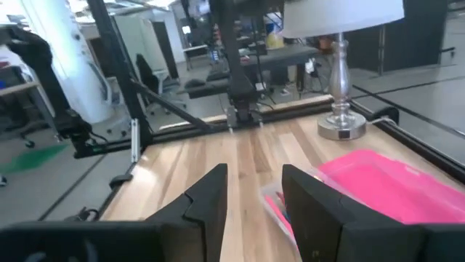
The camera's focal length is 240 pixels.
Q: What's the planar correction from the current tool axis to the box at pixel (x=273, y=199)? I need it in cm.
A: right by 6.5 cm / down by 21.8 cm
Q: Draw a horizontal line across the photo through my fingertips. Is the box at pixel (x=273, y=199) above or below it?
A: below
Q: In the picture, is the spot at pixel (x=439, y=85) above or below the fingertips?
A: above
